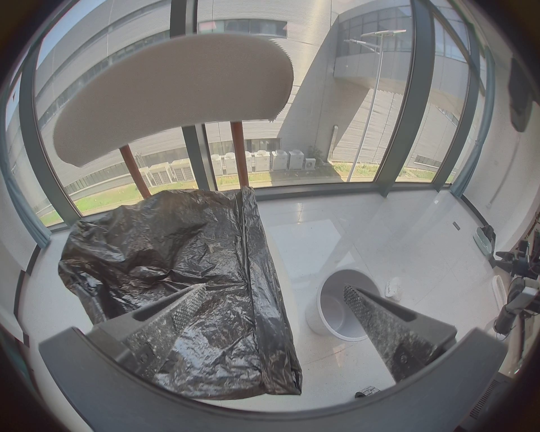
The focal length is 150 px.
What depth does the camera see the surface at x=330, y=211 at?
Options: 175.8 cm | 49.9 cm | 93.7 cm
93.7 cm
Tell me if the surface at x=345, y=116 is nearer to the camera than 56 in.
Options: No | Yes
Yes
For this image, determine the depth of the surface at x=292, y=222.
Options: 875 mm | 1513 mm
875 mm
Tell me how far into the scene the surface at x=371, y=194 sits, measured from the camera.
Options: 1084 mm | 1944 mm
1084 mm
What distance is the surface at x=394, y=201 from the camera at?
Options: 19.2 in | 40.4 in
40.4 in
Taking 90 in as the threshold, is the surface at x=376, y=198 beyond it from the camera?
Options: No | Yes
No
